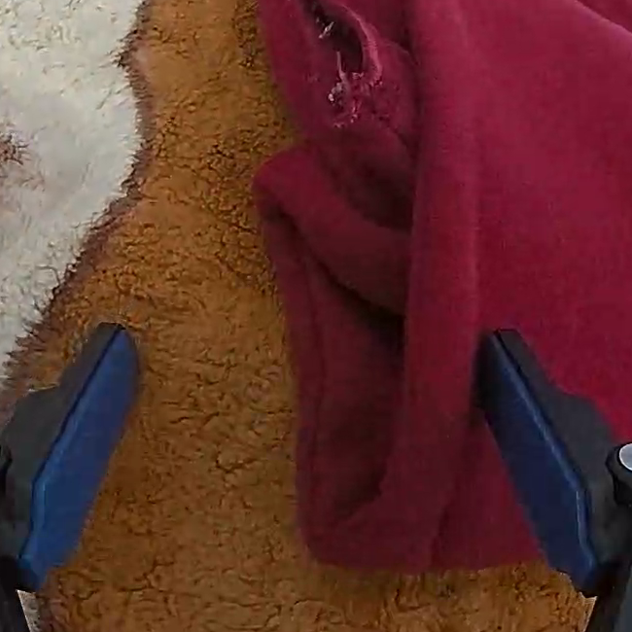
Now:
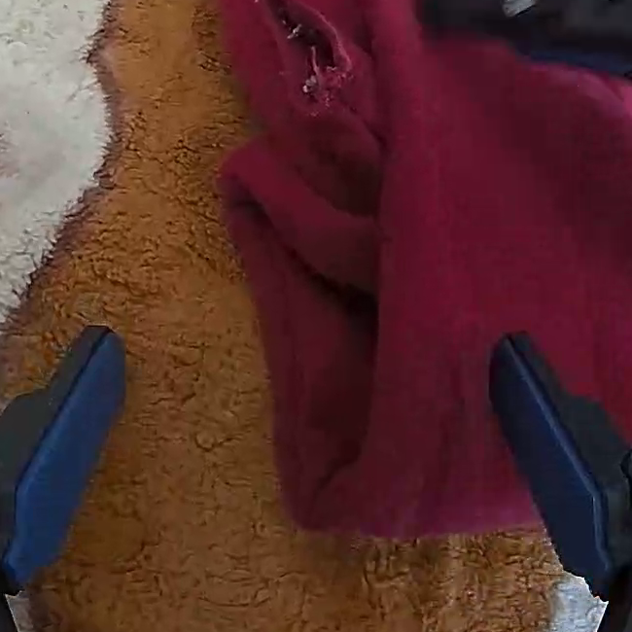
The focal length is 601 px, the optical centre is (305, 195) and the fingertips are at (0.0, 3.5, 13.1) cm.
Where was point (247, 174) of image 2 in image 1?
[280, 183]
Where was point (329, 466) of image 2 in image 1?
[350, 493]
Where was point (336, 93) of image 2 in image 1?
[363, 102]
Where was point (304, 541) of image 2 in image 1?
[322, 569]
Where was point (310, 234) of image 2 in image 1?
[342, 248]
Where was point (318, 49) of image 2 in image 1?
[346, 52]
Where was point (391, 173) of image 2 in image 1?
[423, 180]
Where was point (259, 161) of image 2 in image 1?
[294, 168]
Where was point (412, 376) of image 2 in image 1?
[438, 397]
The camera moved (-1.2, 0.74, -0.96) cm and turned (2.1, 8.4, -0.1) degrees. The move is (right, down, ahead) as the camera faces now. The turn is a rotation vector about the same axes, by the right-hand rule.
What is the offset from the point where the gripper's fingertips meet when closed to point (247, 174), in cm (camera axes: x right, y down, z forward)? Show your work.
In image 1: (280, 183)
Lens distortion: small
Without the rotation = (280, 183) rotated by (-2.1, -8.4, 0.1) degrees = (191, 205)
Disparity in x = 191 - 247 = -56 px
Pixels from centre = 191 - 305 = -114 px
Depth = (focal length * move right - pixels from centre * move ahead) / disparity = (601 * (-1.2) - (-114) * (-0.96)) / (-56) = (-721.2 - 109.44) / (-56) = -830.64 / (-56) = 14.8 cm
Right of the camera = (x - centre x) * depth / focal length = (247 - 305) * 14.8 / 601 = -1.4 cm
Down from the camera = (y - centre y) * depth / focal length = (174 - 195) * 14.8 / 601 = -0.5 cm
From the fingertips = (right, down, depth) - fingertips = (-1.4, -0.5, 14.8) - (0.0, 3.5, 13.1) = (-1.4, -4.0, 1.7) cm
Is that point where the fingertips would close? no
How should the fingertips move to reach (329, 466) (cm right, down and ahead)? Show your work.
In image 1: (350, 493)
Lens distortion: noticeable, but triangulation still works here
Without the rotation = (350, 493) rotated by (-2.1, -8.4, 0.1) degrees = (261, 521)
Disparity in x = 261 - 329 = -68 px
Pixels from centre = 261 - 305 = -44 px
Depth = (focal length * move right - pixels from centre * move ahead) / disparity = (601 * (-1.2) - (-44) * (-0.96)) / (-68) = (-721.2 - 42.24) / (-68) = -763.44 / (-68) = 11.2 cm
Right of the camera: about 0.5 cm
Down from the camera: about 5.4 cm
From the fingertips = (right, down, depth) - fingertips = (0.5, 5.4, 11.2) - (0.0, 3.5, 13.1) = (0.5, 1.9, -1.9) cm
Is that point where the fingertips would close? maybe
